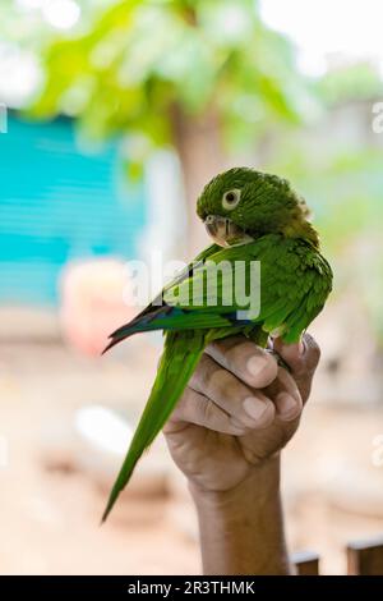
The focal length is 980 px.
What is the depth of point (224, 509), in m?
0.623
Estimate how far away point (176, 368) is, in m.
0.488
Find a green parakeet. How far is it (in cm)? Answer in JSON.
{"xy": [203, 316], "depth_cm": 48.9}
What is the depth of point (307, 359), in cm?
57.6
